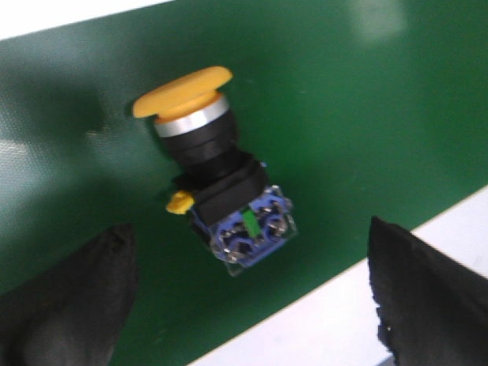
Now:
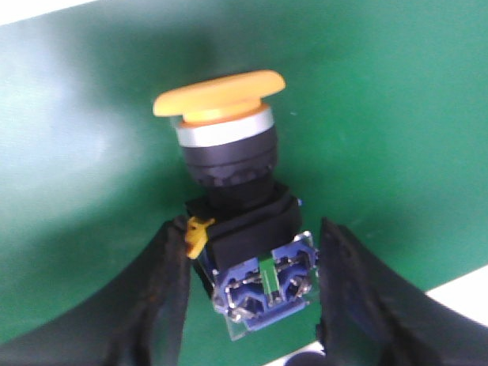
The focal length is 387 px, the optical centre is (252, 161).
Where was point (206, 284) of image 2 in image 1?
on the gripper
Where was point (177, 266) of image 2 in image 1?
on the gripper
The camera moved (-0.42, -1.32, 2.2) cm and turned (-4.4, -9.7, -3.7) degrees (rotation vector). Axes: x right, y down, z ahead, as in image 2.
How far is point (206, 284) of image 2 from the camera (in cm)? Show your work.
Match in image 1: it moves with the camera, so can't triangulate
Depth by eye ≈ 12.8 cm
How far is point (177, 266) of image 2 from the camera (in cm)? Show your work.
Match in image 1: it moves with the camera, so can't triangulate
Depth by eye ≈ 10.5 cm
